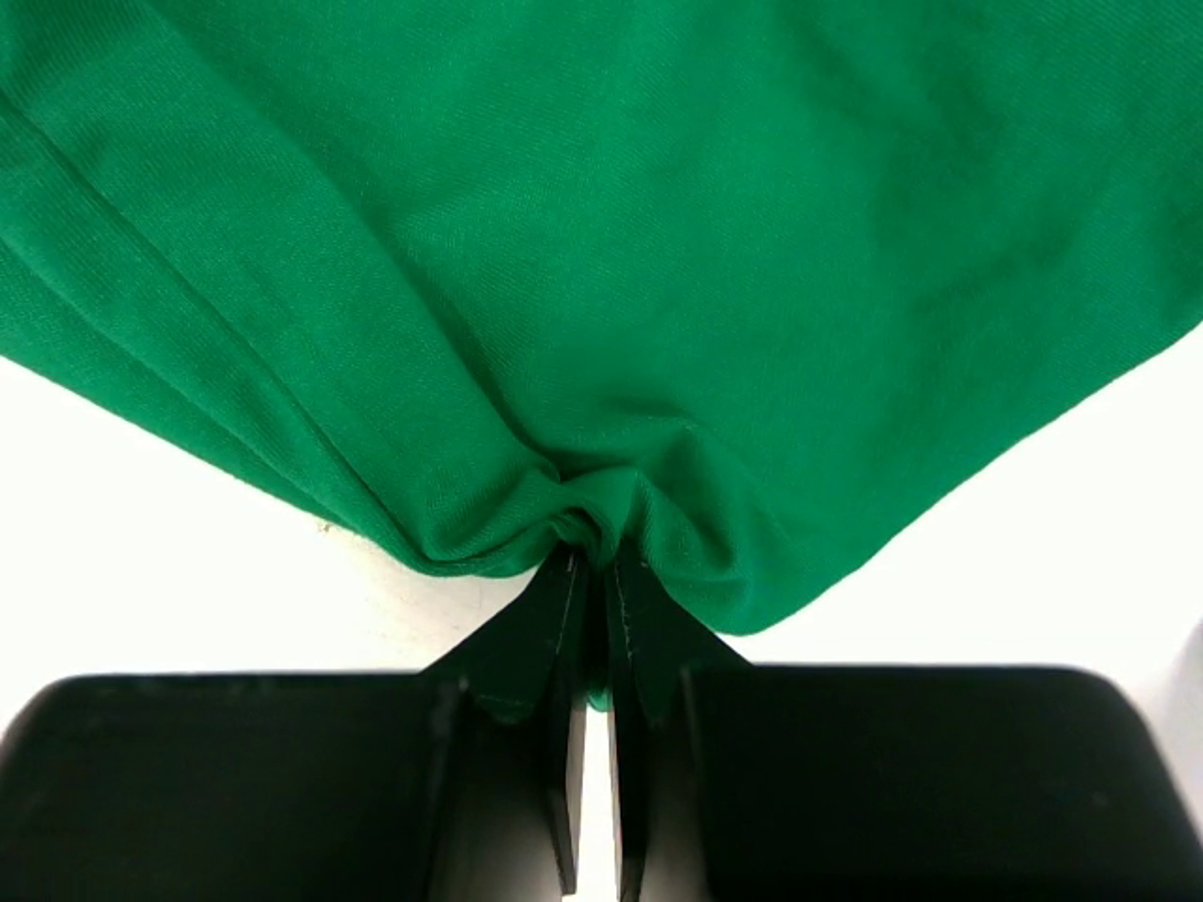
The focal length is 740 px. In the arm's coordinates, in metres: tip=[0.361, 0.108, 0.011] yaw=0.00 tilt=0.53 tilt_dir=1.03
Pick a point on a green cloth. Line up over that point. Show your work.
Green cloth: at (700, 280)
Going straight down, the gripper lands at: (589, 541)
Gap right in the picture ≈ 0.023 m
Gap up in the picture ≈ 0.051 m
Picture right, in the arm's axes = (cos(yaw), sin(yaw)) = (cos(0.00), sin(0.00)) = (1.000, 0.000)
Picture up, in the arm's axes = (-sin(yaw), cos(yaw)) = (0.000, 1.000)
Move = gap right × picture right + gap up × picture up = 0.023 × (1.000, 0.000) + 0.051 × (0.000, 1.000) = (0.023, 0.051) m
Goal = tip + move = (0.361, 0.108) + (0.023, 0.051) = (0.384, 0.159) m
Length of the move = √(0.023² + 0.051²) = 0.056 m
Lined up already (within 0.02 m)? 0.056 ≥ 0.02, so no
